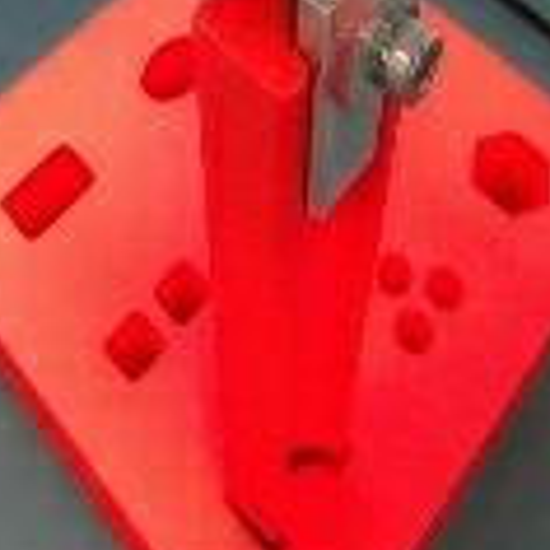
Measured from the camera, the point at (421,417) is 261 millimetres away.
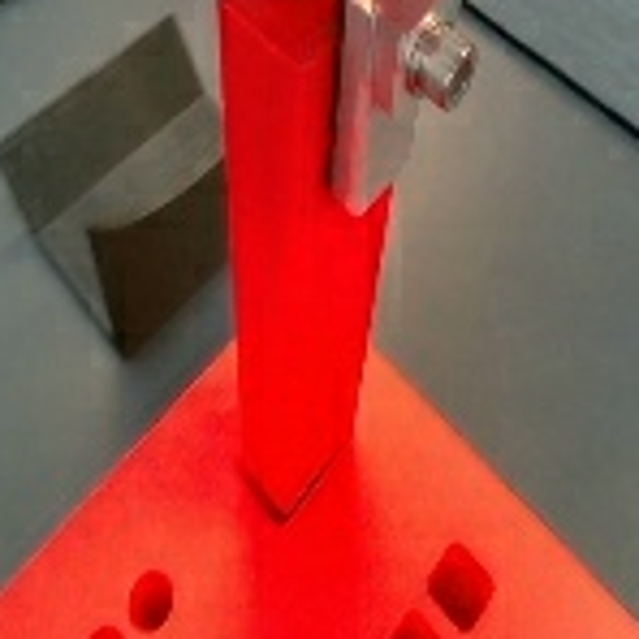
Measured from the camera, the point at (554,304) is 351 millimetres away.
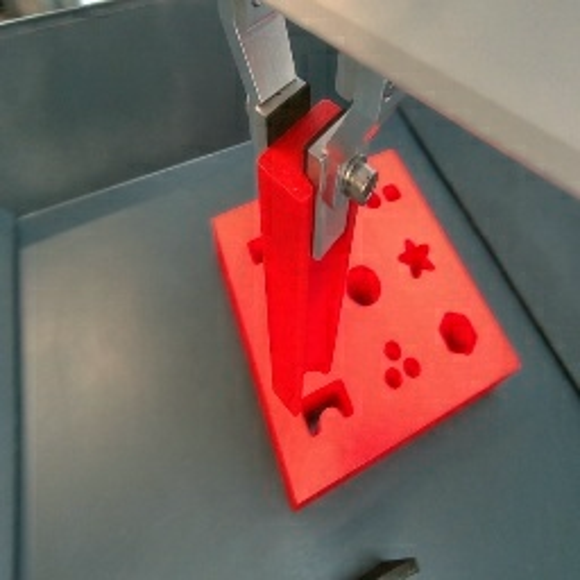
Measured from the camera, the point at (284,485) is 321 millimetres away.
